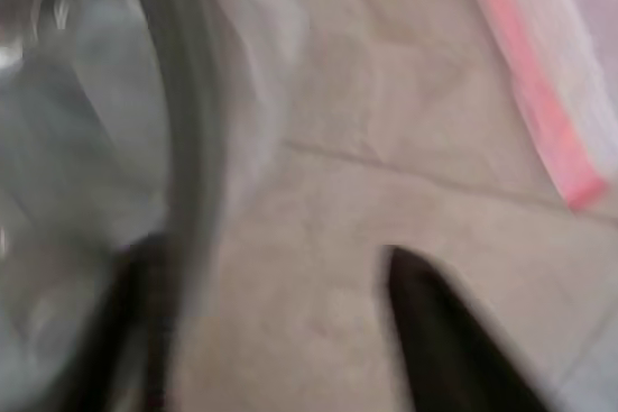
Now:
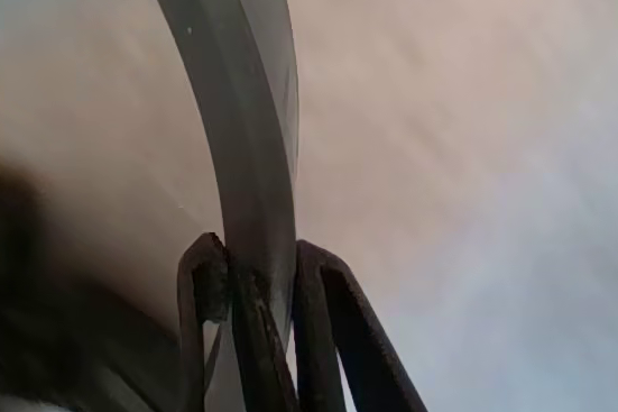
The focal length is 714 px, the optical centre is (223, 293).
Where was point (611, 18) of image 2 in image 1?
out of view
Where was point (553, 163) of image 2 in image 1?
[590, 391]
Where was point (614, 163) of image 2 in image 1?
out of view
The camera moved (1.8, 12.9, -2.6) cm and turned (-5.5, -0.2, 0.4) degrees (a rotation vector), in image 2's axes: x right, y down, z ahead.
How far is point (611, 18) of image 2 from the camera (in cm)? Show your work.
Match in image 1: out of view, so can't triangulate
Estimated depth ≈ 49.8 cm
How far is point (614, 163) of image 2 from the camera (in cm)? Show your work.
Match in image 1: out of view, so can't triangulate
Estimated depth ≈ 57.8 cm
